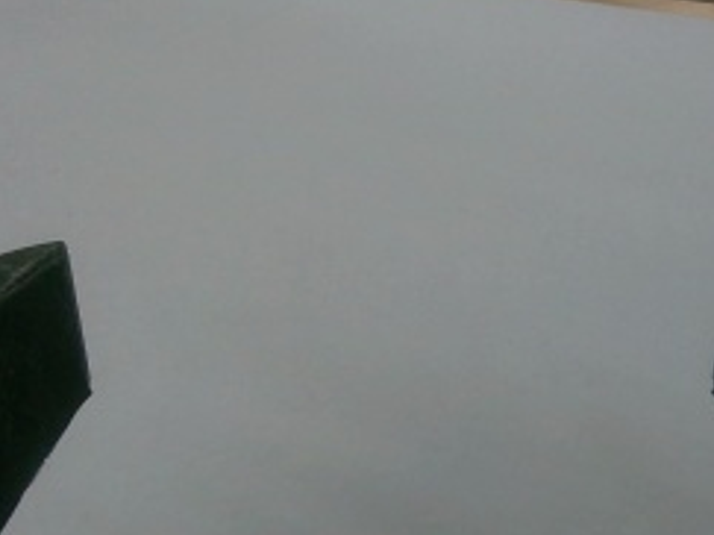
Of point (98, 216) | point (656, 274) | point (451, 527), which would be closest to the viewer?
point (451, 527)

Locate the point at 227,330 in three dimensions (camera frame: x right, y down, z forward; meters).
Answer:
(-0.038, 0.019, 0.188)

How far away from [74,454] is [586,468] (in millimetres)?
125

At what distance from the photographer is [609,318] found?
190mm

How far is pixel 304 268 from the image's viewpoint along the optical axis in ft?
0.687

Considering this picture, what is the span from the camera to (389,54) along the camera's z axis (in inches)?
13.31

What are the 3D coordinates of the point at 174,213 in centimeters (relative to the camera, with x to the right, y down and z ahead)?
(-6.6, -2.0, 23.2)

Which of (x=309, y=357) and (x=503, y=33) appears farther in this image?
(x=503, y=33)

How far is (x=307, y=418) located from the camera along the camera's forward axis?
0.165 m

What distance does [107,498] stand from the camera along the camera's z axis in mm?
148

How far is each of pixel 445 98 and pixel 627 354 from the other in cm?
16.2

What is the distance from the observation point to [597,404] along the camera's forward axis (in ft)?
0.548

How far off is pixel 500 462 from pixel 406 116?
176 mm

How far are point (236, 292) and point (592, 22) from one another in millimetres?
290

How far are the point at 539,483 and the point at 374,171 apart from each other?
5.52 inches

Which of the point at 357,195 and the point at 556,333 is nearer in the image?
the point at 556,333

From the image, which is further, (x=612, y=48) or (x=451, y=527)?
(x=612, y=48)

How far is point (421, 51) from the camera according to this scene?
34.0 cm

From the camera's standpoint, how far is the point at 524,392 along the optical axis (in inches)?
6.72

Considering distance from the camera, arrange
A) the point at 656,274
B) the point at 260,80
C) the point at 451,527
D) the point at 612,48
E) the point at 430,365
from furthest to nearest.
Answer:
the point at 612,48 > the point at 260,80 > the point at 656,274 > the point at 430,365 > the point at 451,527

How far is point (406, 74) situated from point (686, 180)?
0.140 metres

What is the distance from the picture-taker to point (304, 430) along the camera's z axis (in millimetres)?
162

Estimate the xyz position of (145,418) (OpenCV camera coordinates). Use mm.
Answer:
(-55, 39, 165)
